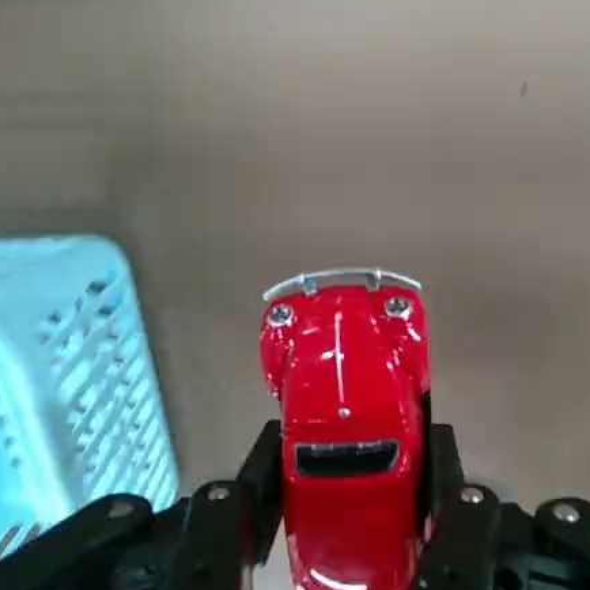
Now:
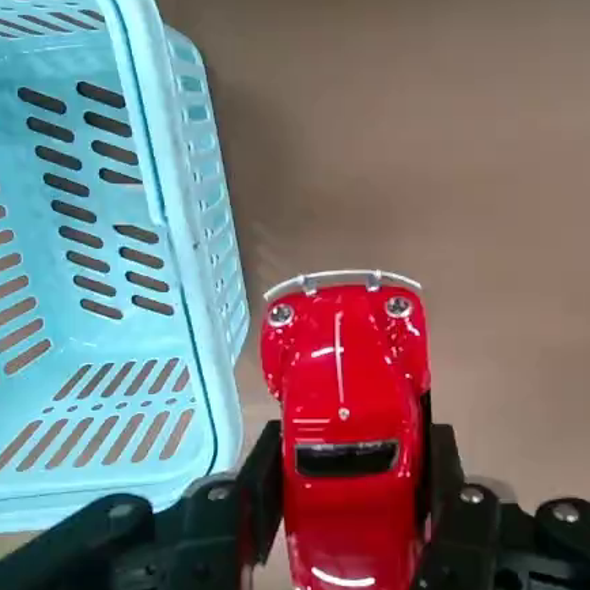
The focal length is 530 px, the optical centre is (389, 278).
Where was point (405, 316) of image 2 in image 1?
moved
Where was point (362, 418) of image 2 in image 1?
moved
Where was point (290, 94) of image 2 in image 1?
[216, 288]
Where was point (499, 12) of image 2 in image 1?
[418, 226]
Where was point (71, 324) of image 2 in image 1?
[7, 474]
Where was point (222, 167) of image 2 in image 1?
[150, 352]
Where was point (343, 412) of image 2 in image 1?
moved
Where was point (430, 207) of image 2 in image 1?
hidden
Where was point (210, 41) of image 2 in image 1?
[138, 239]
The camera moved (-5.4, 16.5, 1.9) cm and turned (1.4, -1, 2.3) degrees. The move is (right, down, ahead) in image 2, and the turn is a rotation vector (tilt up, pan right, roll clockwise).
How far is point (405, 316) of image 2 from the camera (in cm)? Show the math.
Same point in image 1: it moved, so can't triangulate
Estimated depth ~ 14.1 cm
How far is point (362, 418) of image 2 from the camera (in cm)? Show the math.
Same point in image 1: it moved, so can't triangulate
Estimated depth ~ 12.7 cm
